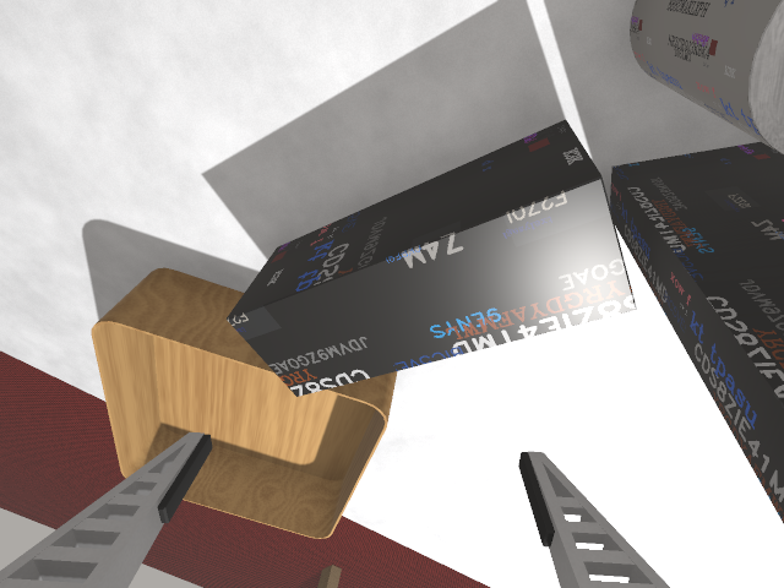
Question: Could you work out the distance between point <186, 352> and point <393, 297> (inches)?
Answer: 10.8

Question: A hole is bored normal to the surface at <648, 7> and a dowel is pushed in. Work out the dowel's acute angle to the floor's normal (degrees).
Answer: 90

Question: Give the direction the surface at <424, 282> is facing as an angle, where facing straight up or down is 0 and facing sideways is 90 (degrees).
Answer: 0

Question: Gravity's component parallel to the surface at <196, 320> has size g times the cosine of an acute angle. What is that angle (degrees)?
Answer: 0

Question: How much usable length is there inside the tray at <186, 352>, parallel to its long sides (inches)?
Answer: 9.7

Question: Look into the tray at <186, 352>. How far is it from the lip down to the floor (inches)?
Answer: 2.6

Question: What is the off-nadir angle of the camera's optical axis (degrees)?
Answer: 38

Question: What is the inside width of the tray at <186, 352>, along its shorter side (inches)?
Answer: 8.7

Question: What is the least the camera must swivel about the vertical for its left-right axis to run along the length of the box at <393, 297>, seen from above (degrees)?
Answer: 28

